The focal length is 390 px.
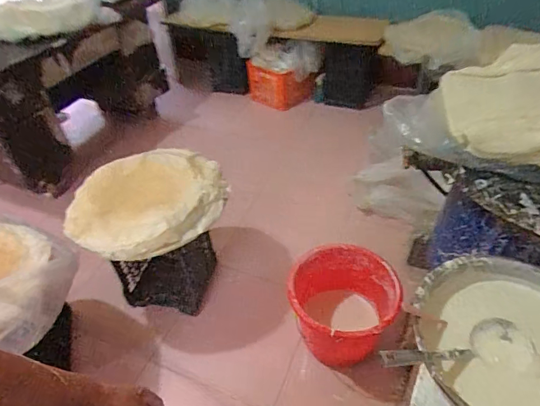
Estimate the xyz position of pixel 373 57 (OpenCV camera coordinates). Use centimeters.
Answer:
(62.3, -87.7, 235.8)

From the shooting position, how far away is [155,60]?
8.866 ft

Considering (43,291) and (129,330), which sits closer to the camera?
(43,291)

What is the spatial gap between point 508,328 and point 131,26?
7.784 ft

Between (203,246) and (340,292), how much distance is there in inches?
23.52

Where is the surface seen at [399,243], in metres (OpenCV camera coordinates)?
(0.605, 0.188, 1.833)

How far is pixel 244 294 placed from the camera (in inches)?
80.49

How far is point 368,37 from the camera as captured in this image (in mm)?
2115

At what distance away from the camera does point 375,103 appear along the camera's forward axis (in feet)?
8.459

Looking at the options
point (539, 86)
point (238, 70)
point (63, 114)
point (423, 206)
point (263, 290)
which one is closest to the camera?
point (539, 86)

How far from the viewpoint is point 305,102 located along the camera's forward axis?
2872mm

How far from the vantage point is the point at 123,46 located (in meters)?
2.471

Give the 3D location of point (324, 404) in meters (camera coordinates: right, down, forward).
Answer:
(0.190, 0.700, 1.358)

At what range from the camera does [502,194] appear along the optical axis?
95.9 centimetres

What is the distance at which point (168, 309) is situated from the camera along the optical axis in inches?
64.42

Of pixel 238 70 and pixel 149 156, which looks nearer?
pixel 149 156

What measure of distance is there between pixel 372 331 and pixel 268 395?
48.8 cm

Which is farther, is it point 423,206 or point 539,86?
point 423,206

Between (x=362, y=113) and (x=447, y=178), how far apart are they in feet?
5.588

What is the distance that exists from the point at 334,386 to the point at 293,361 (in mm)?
167

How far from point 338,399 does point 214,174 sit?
911 mm

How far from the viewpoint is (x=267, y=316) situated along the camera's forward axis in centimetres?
204.4

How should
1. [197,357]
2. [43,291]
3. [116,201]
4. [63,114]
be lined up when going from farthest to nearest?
1. [63,114]
2. [197,357]
3. [116,201]
4. [43,291]
